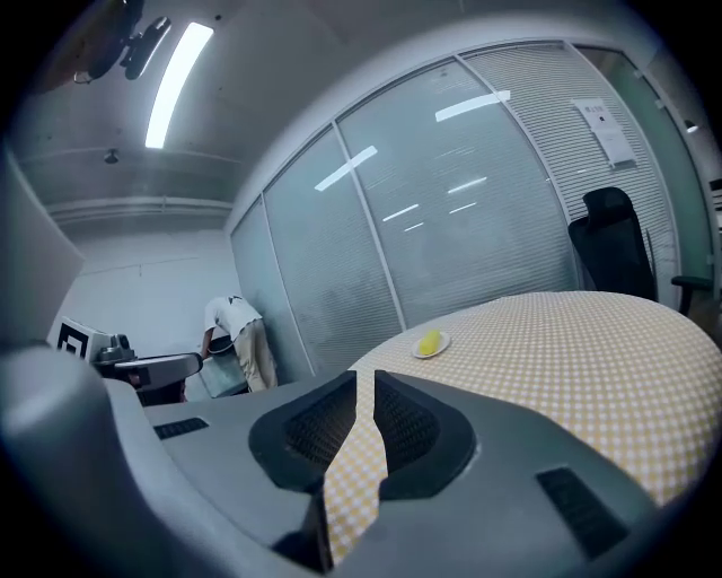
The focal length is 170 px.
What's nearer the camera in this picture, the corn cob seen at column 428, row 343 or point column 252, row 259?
The corn cob seen at column 428, row 343.
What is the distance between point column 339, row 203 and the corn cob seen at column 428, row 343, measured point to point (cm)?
107.3 cm.
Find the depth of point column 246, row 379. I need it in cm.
154.9 cm.
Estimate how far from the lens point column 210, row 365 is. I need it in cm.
133.1 cm.
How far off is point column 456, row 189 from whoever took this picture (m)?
0.772 m.
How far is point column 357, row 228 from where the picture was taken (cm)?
110.7 cm.
